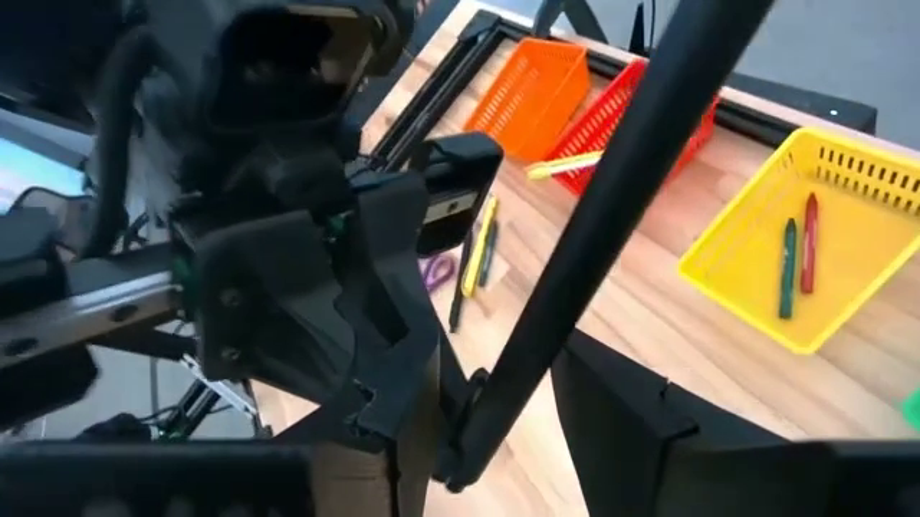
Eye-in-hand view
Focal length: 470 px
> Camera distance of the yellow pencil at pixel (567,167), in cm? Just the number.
49.6
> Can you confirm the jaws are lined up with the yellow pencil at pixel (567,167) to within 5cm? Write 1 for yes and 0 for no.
0
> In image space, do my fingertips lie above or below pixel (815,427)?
above
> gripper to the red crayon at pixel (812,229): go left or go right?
right
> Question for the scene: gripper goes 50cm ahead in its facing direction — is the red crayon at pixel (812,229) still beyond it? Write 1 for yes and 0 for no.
0
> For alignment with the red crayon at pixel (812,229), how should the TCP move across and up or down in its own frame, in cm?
right 28.4, down 5.4
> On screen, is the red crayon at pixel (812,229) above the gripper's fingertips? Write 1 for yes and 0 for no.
1
